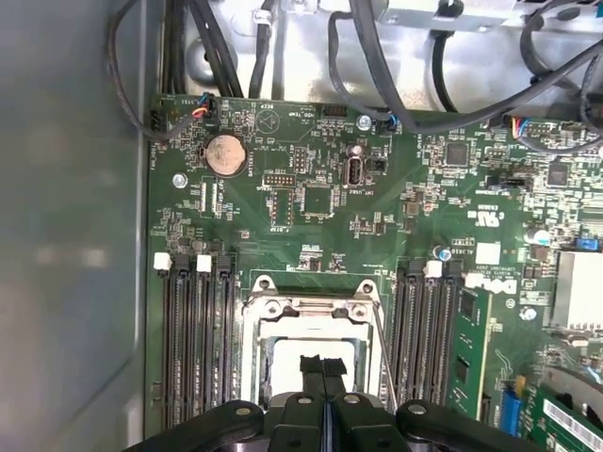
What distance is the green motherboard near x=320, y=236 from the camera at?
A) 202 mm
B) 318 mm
A
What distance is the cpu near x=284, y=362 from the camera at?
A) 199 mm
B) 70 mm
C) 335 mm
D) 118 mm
A
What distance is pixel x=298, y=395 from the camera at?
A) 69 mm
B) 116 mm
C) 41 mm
B
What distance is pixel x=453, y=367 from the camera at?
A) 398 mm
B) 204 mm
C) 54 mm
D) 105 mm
B
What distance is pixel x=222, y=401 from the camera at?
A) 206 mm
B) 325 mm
A
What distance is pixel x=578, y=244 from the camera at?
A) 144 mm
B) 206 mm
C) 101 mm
B
